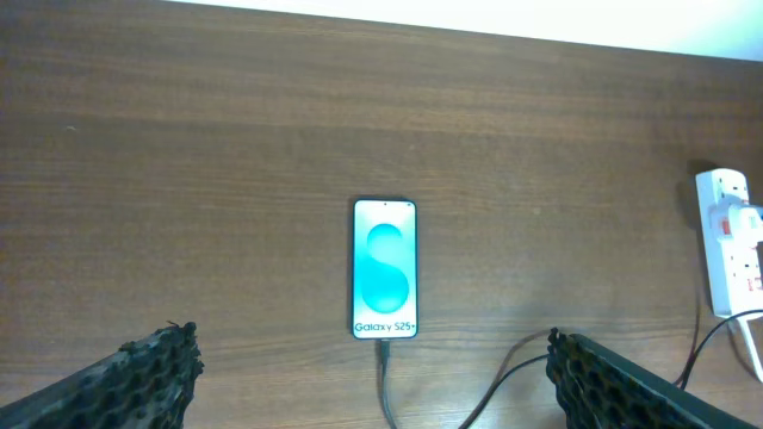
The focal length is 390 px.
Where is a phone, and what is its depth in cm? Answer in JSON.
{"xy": [385, 236], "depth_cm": 45.2}
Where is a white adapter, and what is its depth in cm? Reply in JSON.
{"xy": [732, 225], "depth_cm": 49.9}
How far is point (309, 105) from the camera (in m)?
0.470
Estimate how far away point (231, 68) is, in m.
0.458
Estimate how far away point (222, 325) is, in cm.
41.2
